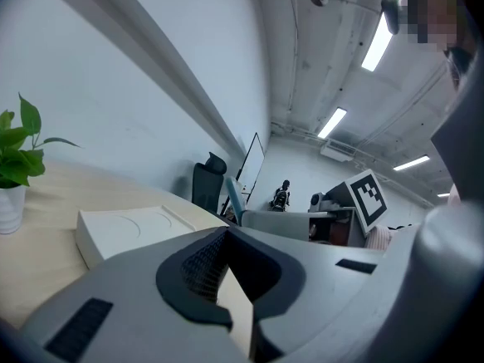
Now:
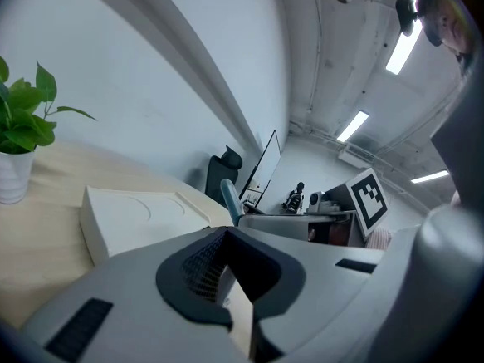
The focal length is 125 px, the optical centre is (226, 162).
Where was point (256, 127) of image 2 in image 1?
[237, 131]
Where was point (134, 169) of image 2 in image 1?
[120, 183]
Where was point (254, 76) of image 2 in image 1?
[233, 82]
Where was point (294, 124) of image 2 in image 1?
[275, 124]
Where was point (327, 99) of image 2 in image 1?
[306, 98]
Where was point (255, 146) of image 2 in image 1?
[238, 150]
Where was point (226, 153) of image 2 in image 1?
[209, 159]
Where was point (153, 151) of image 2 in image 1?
[136, 164]
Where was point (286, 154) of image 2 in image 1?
[269, 155]
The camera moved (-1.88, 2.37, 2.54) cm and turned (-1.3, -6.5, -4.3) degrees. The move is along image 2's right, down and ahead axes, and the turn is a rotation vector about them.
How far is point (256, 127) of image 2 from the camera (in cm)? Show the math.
Match in image 1: (237, 131)
Lens distortion: small
Without the rotation = (237, 131) rotated by (1.3, 6.5, 4.3) degrees = (254, 129)
Parallax in x = 254 − 256 = -2 px, too small to triangulate
Depth ≈ 154.1 cm
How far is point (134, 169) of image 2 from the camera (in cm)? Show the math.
Match in image 1: (120, 183)
Lens distortion: too large to triangulate
Depth ≈ 54.8 cm
